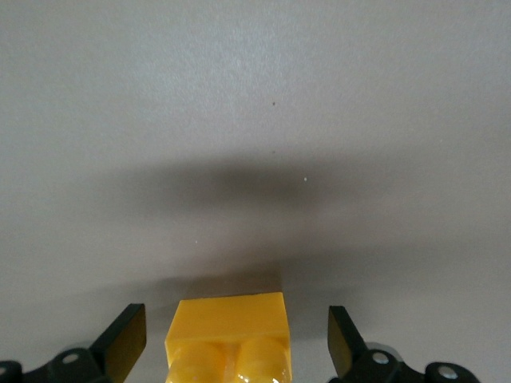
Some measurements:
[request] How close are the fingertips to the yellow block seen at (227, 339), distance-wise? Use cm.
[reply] The yellow block seen at (227, 339) is 1.7 centimetres away.
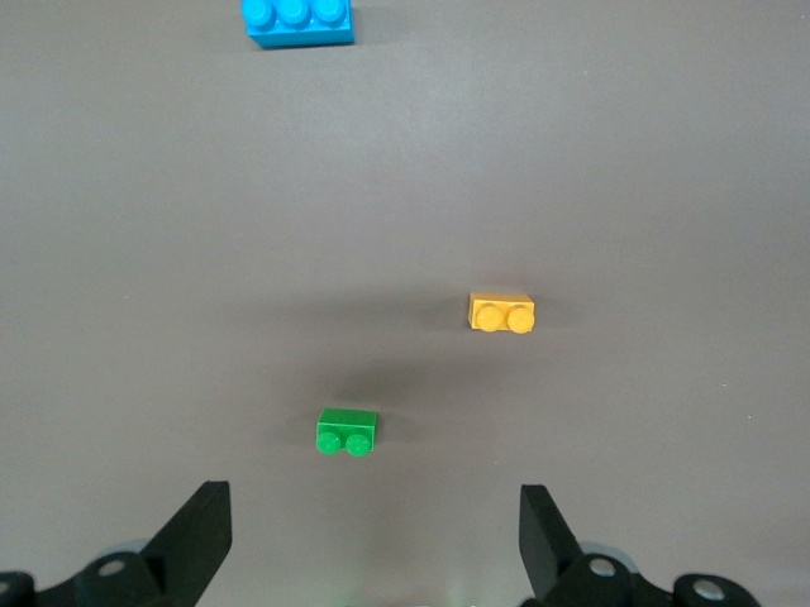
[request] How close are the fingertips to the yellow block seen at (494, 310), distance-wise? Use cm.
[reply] The yellow block seen at (494, 310) is 34.6 centimetres away.
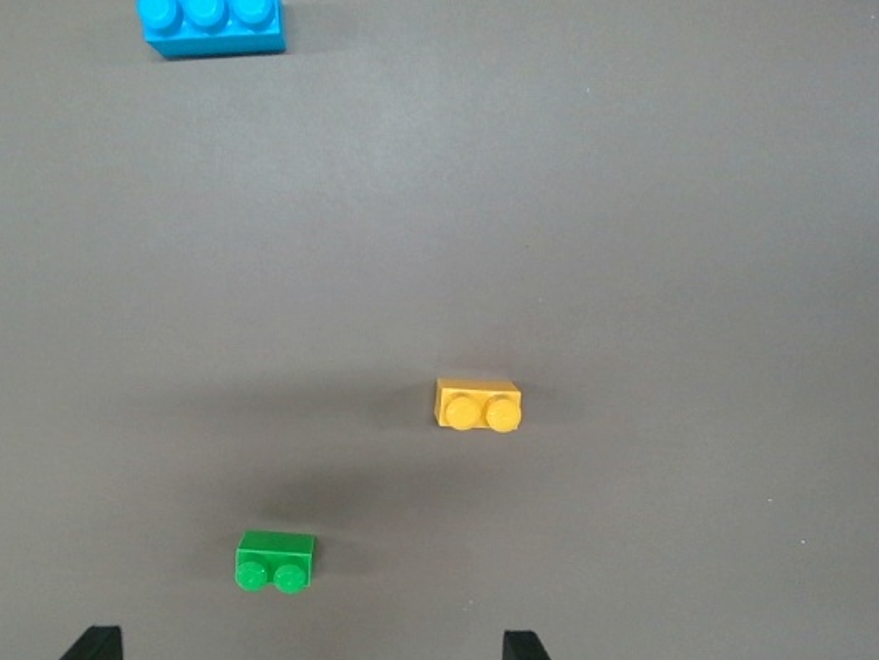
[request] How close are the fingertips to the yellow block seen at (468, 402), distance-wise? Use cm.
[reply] The yellow block seen at (468, 402) is 34.6 centimetres away.
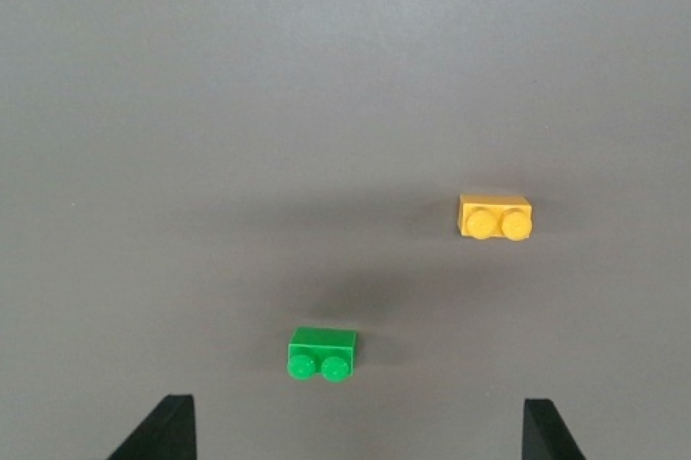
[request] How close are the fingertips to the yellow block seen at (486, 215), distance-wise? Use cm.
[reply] The yellow block seen at (486, 215) is 34.5 centimetres away.
